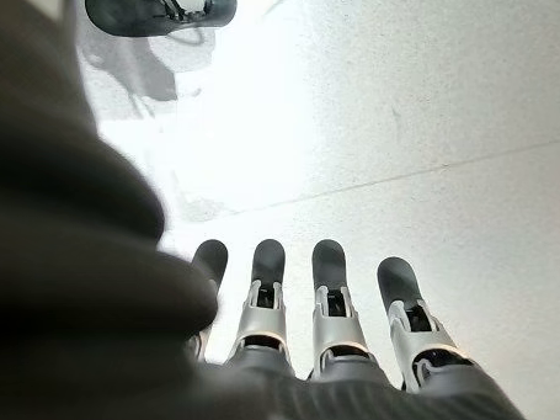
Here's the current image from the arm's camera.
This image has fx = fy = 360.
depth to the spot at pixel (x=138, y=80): 0.491 m
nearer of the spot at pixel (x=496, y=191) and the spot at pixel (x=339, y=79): the spot at pixel (x=339, y=79)
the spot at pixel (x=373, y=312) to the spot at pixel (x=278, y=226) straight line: 0.250 m
